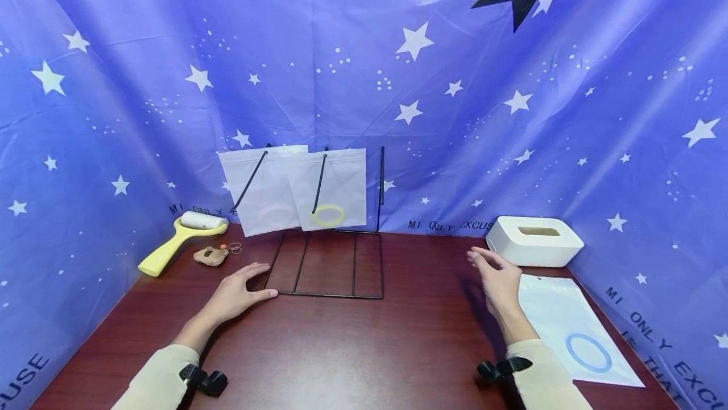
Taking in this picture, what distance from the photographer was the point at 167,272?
0.577 metres

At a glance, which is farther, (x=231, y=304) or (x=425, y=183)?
(x=425, y=183)

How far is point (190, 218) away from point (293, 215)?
0.924ft

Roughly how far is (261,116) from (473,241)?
0.634m

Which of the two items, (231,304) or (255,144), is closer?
(231,304)

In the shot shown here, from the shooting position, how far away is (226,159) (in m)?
0.490

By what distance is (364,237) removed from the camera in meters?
0.718

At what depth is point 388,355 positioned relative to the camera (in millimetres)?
472

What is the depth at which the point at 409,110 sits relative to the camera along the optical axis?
48.2 cm

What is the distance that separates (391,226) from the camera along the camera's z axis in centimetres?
72.6

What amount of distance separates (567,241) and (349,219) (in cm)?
52.2

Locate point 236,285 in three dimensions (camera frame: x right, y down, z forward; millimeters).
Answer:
(-238, 170, 508)

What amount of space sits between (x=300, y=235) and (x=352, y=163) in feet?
0.950

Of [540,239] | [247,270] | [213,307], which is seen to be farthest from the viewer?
[540,239]

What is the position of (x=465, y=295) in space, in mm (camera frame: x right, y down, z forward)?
(234, 223, 591)

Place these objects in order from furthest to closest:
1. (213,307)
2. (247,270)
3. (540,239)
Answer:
1. (540,239)
2. (247,270)
3. (213,307)

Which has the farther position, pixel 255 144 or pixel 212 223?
pixel 212 223

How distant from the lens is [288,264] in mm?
617

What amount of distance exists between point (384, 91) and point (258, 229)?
1.409 feet

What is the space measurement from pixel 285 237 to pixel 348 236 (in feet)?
0.545

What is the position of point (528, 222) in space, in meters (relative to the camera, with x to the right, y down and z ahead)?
(0.423, 0.048, 0.667)

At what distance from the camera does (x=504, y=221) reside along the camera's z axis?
0.663 m

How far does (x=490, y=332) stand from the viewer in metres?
0.521
